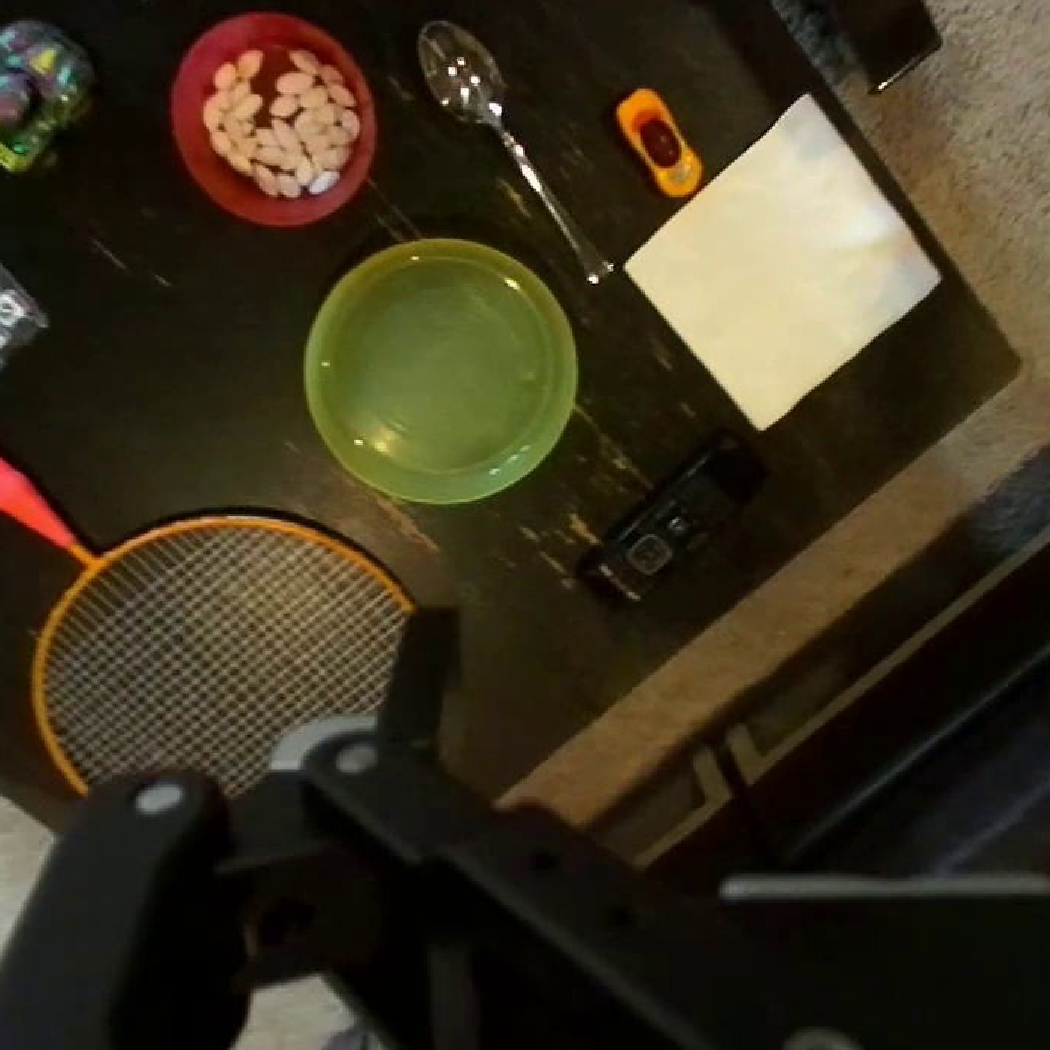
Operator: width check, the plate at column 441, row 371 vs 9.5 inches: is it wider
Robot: No.
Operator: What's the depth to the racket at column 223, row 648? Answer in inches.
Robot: 33.0 inches.
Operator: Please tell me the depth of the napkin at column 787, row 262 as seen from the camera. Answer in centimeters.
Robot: 77.3 centimeters.
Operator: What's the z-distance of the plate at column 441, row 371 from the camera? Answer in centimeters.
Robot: 77.9 centimeters.
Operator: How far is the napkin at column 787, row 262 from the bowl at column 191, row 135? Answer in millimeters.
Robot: 403 millimeters.
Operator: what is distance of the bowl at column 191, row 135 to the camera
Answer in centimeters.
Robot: 70.1 centimeters.
